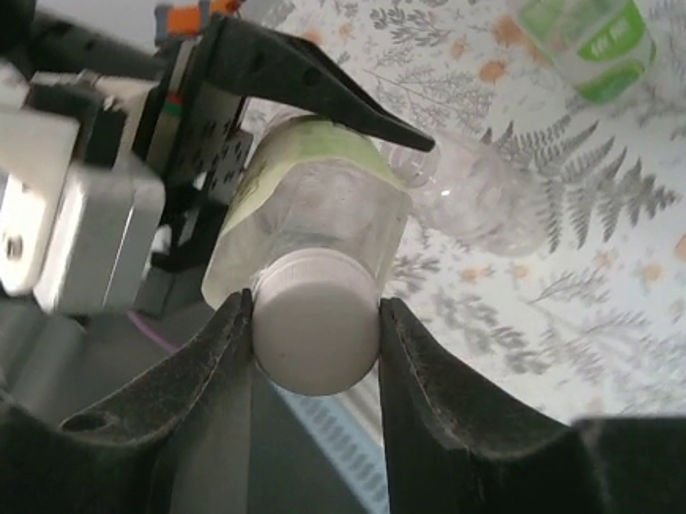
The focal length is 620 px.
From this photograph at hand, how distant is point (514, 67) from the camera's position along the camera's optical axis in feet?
1.65

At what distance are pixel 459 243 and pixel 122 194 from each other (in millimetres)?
378

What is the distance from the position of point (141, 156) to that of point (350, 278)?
10.5 centimetres

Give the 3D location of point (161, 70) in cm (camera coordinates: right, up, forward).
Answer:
(-6.2, 6.4, 20.9)

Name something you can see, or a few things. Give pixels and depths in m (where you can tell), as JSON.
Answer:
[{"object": "cap", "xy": [314, 331], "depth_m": 0.117}, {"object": "colourless bottle", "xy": [497, 189]}, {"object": "green-labelled bottle", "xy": [579, 18], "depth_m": 0.355}]

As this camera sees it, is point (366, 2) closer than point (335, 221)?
No

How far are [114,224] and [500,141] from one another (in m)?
0.39

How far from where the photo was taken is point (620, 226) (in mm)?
426

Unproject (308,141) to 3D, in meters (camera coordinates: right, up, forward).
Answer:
(-0.011, 0.038, 0.202)

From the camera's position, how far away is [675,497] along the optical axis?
0.108 feet

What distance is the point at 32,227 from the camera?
0.16 metres

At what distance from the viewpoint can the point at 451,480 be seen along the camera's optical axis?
0.03m

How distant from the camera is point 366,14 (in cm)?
62.0

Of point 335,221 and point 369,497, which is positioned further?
point 335,221

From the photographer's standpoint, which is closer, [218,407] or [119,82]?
[218,407]

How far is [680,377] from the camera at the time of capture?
386mm

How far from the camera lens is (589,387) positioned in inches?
16.47

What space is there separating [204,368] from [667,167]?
0.41 meters
